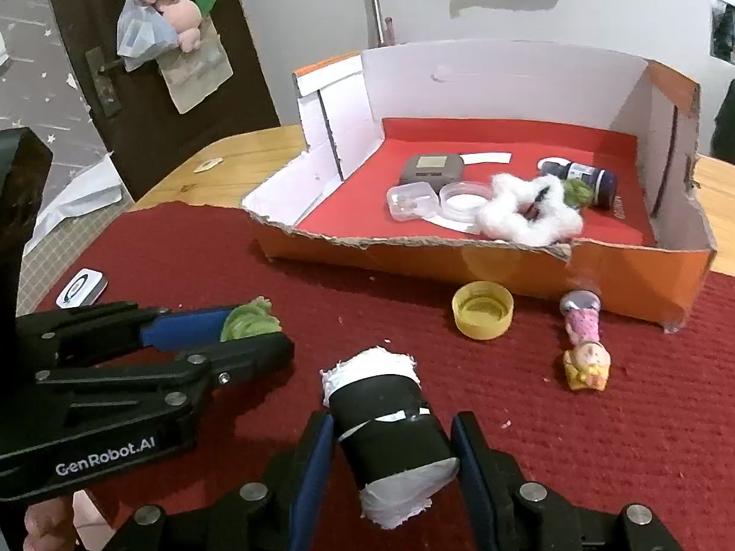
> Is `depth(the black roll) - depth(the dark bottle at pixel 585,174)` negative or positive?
negative
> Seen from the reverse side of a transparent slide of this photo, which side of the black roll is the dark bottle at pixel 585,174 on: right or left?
left
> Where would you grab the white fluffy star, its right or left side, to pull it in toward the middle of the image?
left
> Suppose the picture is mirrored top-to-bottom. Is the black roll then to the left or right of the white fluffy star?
left
